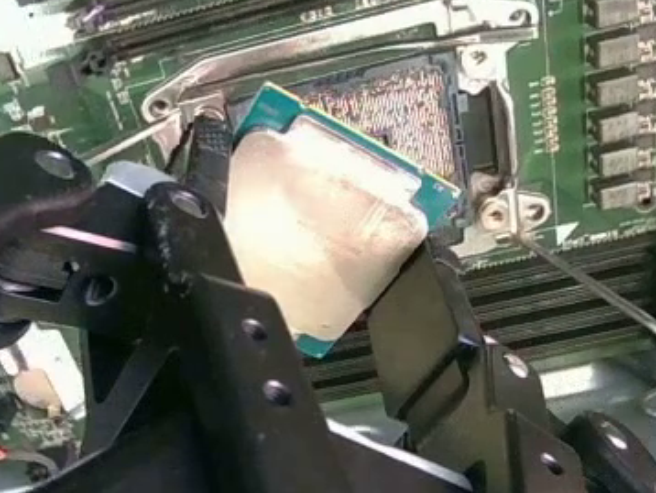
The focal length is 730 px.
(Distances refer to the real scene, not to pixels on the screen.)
Work out how far the spot at [125, 231] is from the spot at [605, 321]. Reply in plain English.
Answer: Measured in 3D, the distance from the spot at [125, 231] to the spot at [605, 321] is 177 mm.
Work out how far the spot at [438, 345] is from the spot at [374, 459]. Reply in plain English.
Answer: Measured in 3D, the distance from the spot at [438, 345] to the spot at [374, 459] is 45 mm.
Work out how far the spot at [618, 154] is from the spot at [204, 33]. Reply in plain English.
Answer: Measured in 3D, the distance from the spot at [618, 154] to the spot at [204, 33] is 113 mm.
Where along the depth axis is the spot at [374, 459], counting from the camera? Reply in plain English.
Answer: Measured from the camera, the spot at [374, 459] is 88 mm away.
If I'm looking through this camera, how far away is the spot at [204, 33]? Reply in plain English.
Answer: The camera is separated from the spot at [204, 33] by 179 mm.
